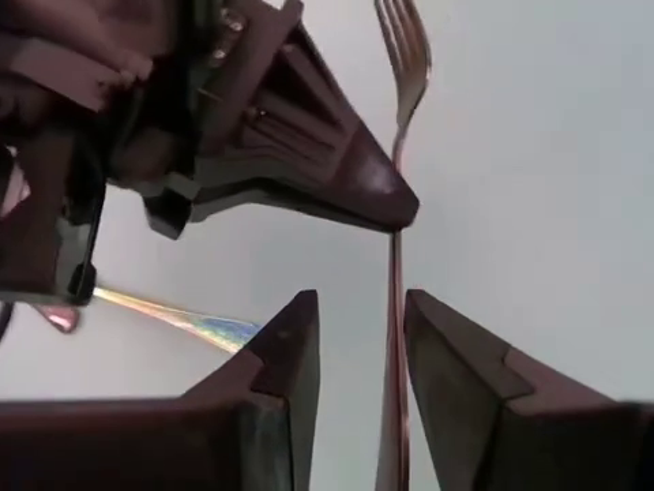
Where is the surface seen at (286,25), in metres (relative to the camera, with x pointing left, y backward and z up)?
(0.012, -0.128, 0.064)

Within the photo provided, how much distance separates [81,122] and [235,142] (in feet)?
0.136

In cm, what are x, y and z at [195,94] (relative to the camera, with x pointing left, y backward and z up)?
(3.7, -12.2, 4.2)

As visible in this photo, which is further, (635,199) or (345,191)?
(635,199)

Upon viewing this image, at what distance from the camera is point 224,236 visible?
29.6 cm

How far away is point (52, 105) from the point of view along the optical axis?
0.112 metres

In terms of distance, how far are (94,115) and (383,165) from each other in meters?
0.091

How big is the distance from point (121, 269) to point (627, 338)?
0.308 metres

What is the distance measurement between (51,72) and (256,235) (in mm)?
182

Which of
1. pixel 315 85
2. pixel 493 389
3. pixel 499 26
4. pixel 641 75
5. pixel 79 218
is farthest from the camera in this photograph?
pixel 499 26

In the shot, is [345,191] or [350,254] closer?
[345,191]

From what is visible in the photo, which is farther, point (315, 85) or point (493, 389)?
point (315, 85)

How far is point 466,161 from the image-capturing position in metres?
0.262

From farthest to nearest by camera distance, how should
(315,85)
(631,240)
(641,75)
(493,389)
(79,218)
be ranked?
(641,75) > (631,240) > (315,85) > (79,218) > (493,389)

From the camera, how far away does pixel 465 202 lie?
0.839 feet

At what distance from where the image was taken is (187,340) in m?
0.281

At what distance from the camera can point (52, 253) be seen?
10.9 cm

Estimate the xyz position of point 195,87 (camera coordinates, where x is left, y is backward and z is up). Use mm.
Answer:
(37, -122, 44)

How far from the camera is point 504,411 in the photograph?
60 millimetres

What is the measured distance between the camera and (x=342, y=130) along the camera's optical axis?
14.6cm

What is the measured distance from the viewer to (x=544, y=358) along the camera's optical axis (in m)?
0.222

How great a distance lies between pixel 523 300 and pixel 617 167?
0.288 ft

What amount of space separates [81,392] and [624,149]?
364mm
